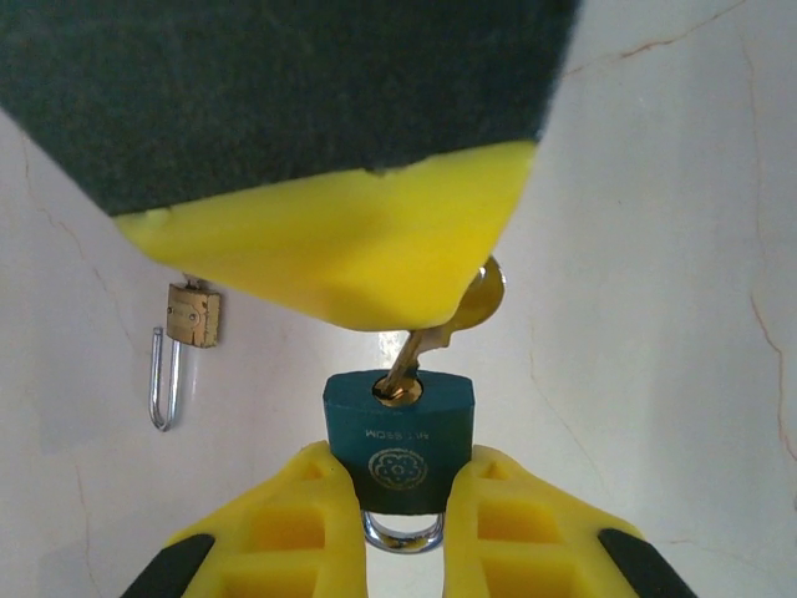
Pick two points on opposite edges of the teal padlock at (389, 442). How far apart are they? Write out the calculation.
Real span ≈ 2.4 cm
Opposite edges: (329, 442), (471, 442)
Span in pixels = 471 − 329 = 142 px
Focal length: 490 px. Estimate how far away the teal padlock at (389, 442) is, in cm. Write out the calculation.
Depth = focal length × real span / span in pixels = 490 × 2.4 / 142 = 8.3 cm
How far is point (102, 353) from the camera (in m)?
0.282
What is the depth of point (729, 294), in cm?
13.6
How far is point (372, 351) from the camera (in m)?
0.193
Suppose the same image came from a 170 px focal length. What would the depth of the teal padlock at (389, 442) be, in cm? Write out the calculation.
Depth = focal length × real span / span in pixels = 170 × 2.4 / 142 = 2.9 cm
